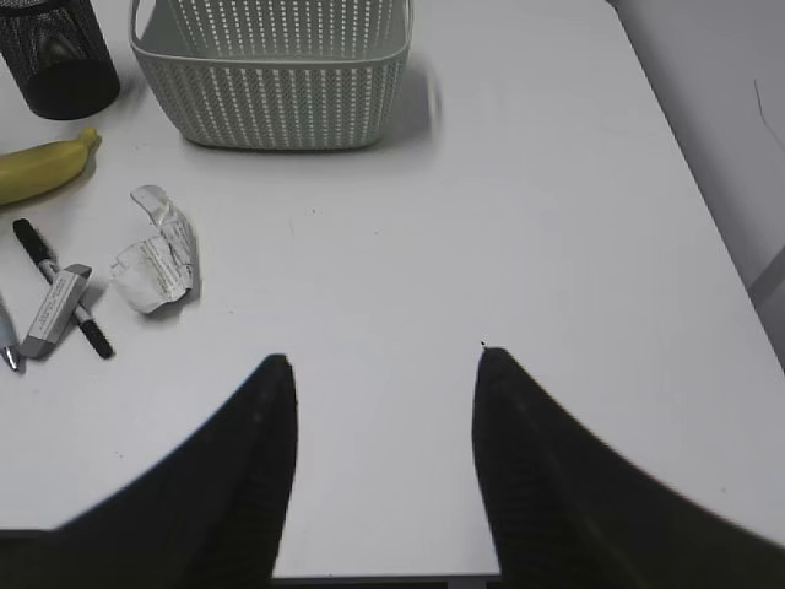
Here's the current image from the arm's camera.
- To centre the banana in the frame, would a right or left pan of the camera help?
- Left
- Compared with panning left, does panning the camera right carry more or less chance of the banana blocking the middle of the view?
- Less
